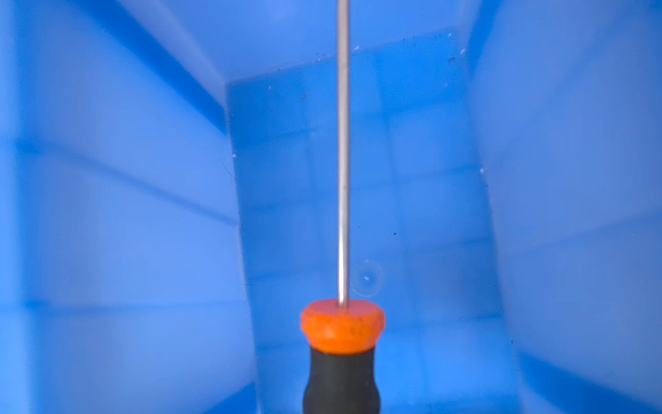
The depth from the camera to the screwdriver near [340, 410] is 7.0 cm.
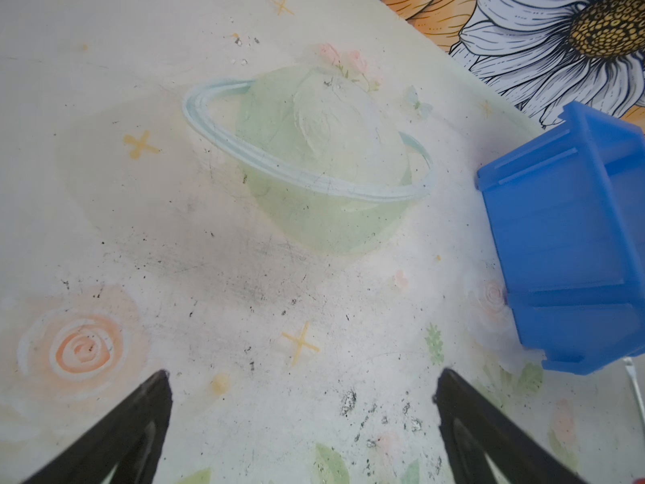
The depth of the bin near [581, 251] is 27.0 cm.
